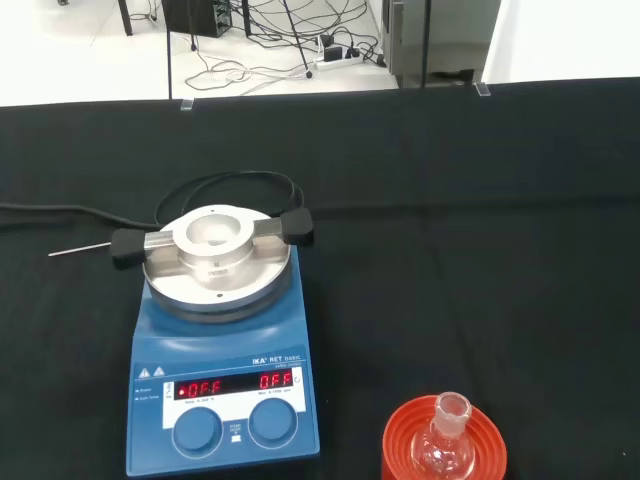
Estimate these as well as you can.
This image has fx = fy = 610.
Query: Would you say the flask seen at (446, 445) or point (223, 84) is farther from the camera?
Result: point (223, 84)
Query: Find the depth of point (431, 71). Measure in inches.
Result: 96
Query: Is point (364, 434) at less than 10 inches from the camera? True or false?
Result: false
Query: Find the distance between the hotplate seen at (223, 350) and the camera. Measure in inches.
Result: 22
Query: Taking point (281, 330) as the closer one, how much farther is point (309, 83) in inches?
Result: 86
